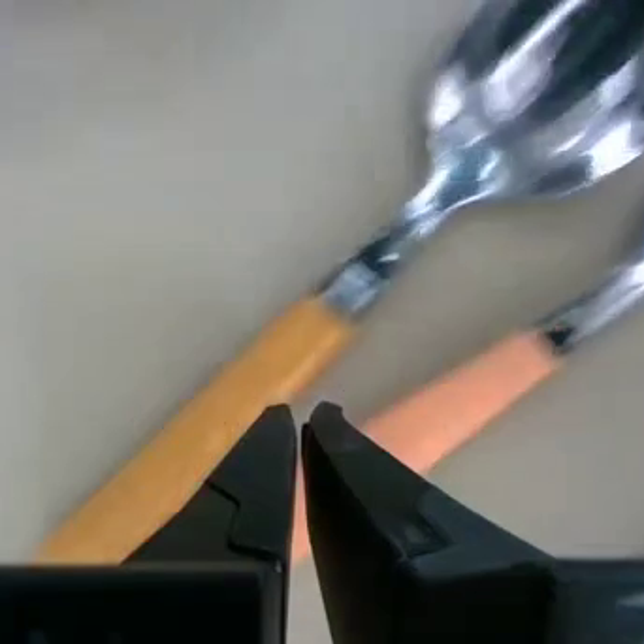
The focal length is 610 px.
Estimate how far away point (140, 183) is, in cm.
14.2
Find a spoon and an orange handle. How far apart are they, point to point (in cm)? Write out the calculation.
Spoon: at (565, 74), depth ~ 12.7 cm
Orange handle: at (435, 420), depth ~ 13.4 cm
Gap across the image ~ 7.8 cm
Depth gap = 13.4 - 12.7 = 0.7 cm
Distance = sqrt(gap across the image**2 + depth gap**2) = sqrt(7.8**2 + 0.7**2) = 7.8 cm
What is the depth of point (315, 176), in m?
0.14
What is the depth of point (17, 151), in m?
0.14
